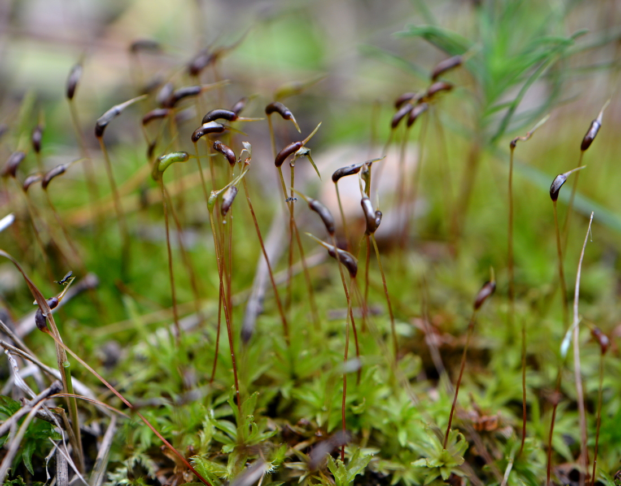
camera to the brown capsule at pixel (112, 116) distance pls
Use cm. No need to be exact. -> 5 cm.
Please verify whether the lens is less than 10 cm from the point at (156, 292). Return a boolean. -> True
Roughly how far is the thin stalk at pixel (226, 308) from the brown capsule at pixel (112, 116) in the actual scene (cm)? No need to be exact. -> 2 cm.
